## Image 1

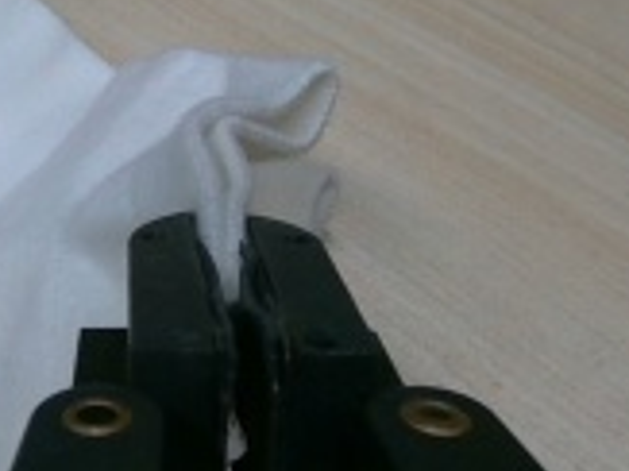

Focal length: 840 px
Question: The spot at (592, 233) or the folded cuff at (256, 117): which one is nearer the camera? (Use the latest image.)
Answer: The folded cuff at (256, 117) is the nearer one.

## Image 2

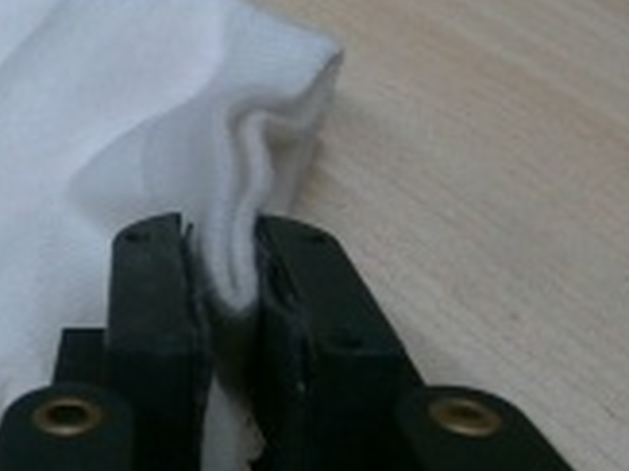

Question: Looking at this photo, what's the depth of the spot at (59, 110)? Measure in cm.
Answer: Looks like 12.2 centimeters.

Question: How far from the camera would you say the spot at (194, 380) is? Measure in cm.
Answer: 7.5 centimeters from the camera.

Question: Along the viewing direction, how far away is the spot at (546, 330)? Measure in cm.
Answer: The camera is 13.8 centimeters from the spot at (546, 330).

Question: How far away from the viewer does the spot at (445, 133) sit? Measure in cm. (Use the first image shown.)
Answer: Its depth is about 18.4 centimeters.

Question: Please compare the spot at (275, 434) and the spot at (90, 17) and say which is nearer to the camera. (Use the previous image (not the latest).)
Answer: That would be the spot at (275, 434).

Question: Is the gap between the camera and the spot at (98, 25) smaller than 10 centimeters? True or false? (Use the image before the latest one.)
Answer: False

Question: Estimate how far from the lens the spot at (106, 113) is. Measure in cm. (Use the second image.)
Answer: Close to 12.1 centimeters.

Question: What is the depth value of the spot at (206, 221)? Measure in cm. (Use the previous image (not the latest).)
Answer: The spot at (206, 221) sits about 10.4 centimeters away.

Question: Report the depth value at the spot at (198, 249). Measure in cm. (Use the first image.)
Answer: About 9.7 centimeters from the camera.

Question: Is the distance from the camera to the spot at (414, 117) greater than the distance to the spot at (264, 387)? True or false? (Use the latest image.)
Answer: True

